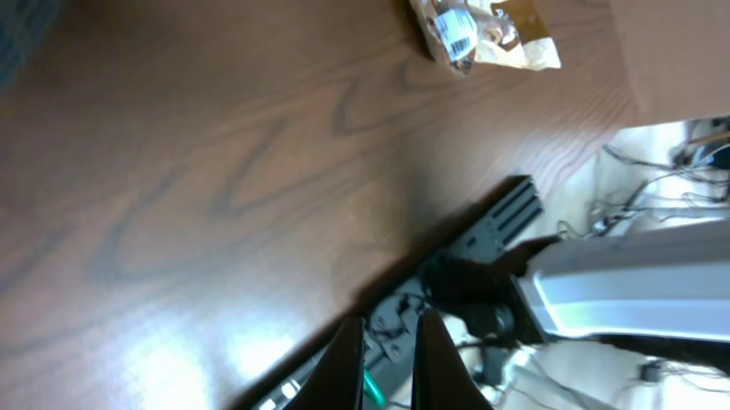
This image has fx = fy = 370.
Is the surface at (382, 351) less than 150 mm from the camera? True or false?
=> False.
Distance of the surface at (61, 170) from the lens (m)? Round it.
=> 0.26 m.
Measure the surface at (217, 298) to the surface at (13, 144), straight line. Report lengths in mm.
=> 181 mm.
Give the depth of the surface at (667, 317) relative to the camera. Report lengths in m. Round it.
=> 0.21 m.
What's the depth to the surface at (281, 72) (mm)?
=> 344 mm.
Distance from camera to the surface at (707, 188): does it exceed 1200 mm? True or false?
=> True.
